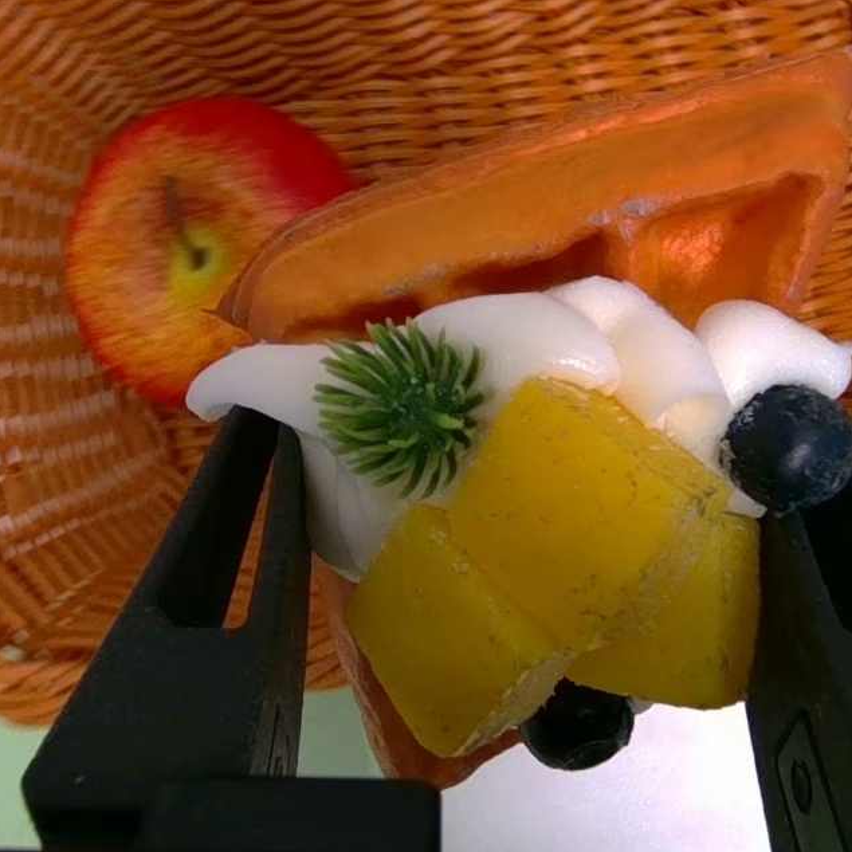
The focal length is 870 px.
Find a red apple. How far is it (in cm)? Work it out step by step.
Location: (212, 168)
Edge pixels: (99, 361), (268, 107)
Size in the image = sqrt((268 - 99)^2 + (361 - 107)^2) = 305 px
Real size ≈ 7.2 cm
Depth = focal length * real size / size in the image = 870 * 7.2 / 305 = 20.5 cm
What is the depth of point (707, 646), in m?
0.095
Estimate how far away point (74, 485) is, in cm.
24.0
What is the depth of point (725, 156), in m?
0.109
